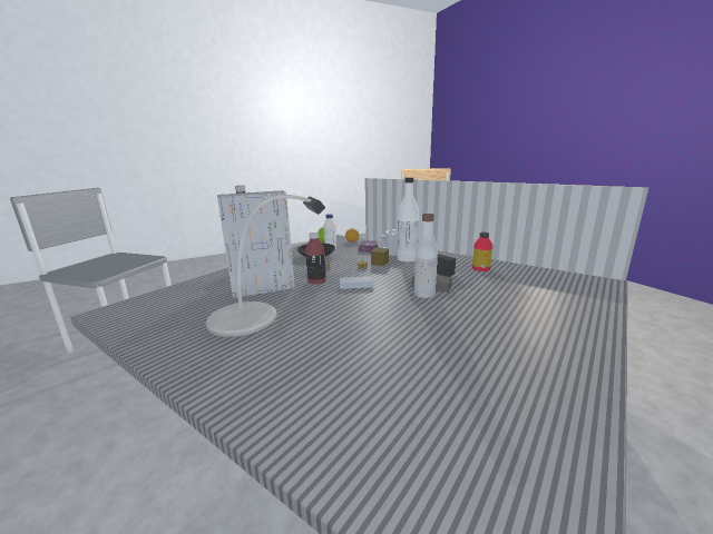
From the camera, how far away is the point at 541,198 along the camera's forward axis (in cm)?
137.7

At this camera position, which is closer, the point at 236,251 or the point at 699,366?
the point at 236,251

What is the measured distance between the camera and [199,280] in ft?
3.723

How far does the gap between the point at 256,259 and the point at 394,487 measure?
0.715 meters

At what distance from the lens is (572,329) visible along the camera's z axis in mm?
778

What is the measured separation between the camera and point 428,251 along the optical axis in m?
0.918

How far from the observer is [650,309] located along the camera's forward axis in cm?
220.1

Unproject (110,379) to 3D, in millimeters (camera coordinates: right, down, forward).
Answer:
(-1185, 545, 1650)

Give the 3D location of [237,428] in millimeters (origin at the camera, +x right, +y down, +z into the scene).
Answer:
(-182, 248, 524)

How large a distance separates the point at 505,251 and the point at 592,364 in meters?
0.927

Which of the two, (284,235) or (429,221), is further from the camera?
(284,235)

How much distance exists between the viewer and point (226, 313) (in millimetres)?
862

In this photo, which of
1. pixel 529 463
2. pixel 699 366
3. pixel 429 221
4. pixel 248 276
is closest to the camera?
pixel 529 463

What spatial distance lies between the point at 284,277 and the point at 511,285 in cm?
68.6

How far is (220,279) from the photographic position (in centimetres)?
114.0

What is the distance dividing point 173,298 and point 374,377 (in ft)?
2.256

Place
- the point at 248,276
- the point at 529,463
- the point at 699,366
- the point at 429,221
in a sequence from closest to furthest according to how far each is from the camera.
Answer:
the point at 529,463
the point at 429,221
the point at 248,276
the point at 699,366

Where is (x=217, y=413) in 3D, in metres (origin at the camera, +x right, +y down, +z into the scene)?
(-0.226, 0.238, 0.556)

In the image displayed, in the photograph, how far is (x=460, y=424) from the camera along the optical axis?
1.711ft

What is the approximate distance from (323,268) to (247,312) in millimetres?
294

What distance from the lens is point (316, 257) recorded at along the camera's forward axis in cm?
105.2

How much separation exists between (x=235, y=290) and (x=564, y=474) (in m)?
0.849
